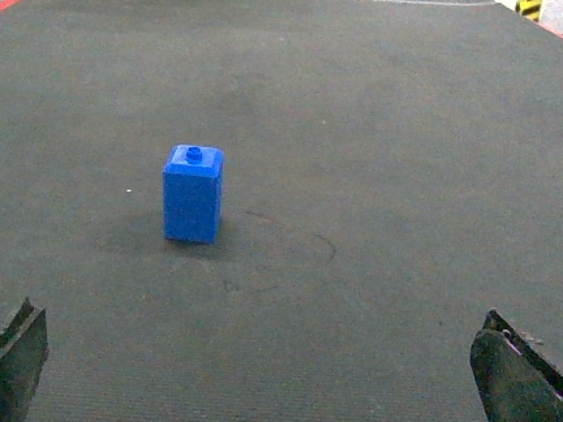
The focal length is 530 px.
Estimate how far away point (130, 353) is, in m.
0.352
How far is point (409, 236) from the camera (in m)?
0.478
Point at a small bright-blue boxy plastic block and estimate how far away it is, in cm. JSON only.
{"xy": [192, 175], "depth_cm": 42.0}
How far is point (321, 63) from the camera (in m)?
0.929
